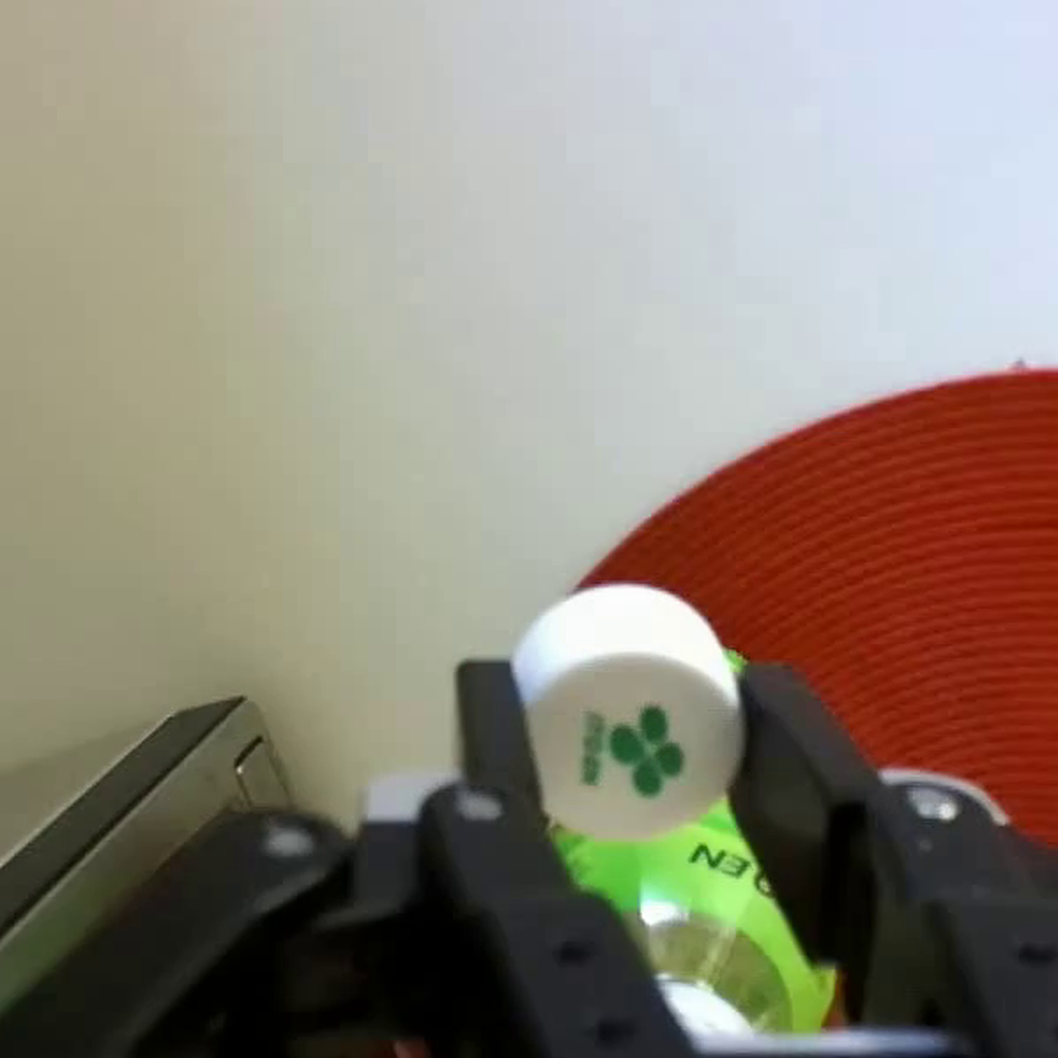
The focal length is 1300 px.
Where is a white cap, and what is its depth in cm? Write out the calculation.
Location: (627, 713)
Endpoints: (607, 586), (659, 837)
Apparent span = √((659 - 607)² + (837 - 586)²) = 256 px
Physical span ≈ 3.3 cm
Distance from the camera = focal length × physical span / apparent span = 1300 × 3.3 / 256 = 16.8 cm
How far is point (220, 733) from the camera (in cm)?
39.8
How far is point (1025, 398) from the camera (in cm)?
37.5
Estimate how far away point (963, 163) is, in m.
0.366
